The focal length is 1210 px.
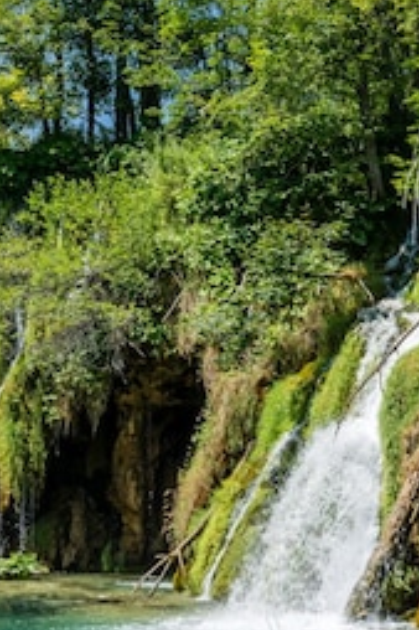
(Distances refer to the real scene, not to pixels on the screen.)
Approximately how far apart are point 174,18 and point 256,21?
5.60 m

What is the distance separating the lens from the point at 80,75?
102 ft

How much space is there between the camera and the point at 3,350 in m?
22.6

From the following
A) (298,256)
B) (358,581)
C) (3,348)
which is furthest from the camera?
(3,348)

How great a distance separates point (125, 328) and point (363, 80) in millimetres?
5558

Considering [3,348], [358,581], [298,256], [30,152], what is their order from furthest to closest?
1. [30,152]
2. [3,348]
3. [298,256]
4. [358,581]

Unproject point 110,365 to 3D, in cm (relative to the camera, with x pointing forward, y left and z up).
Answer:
(1894, 155, -78)

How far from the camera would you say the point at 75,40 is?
31029 mm

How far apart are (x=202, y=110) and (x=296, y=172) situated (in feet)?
15.0

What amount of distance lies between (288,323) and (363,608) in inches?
185

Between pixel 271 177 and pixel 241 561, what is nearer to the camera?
pixel 241 561

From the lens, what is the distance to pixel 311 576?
14.0 meters

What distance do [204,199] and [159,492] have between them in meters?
4.80

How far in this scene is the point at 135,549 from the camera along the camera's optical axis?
1971 cm

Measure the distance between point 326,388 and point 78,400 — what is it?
4996mm

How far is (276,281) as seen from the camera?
17.1 metres

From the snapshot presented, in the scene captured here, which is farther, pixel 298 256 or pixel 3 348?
pixel 3 348

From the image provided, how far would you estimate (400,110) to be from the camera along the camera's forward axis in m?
21.7

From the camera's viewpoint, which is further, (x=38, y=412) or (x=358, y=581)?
(x=38, y=412)

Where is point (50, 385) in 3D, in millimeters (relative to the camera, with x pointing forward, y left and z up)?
(19173, 2518, -1109)

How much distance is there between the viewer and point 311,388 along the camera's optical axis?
16137mm

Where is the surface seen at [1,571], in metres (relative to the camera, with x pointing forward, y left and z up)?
(17.98, 3.07, -3.74)

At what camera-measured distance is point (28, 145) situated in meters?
31.1
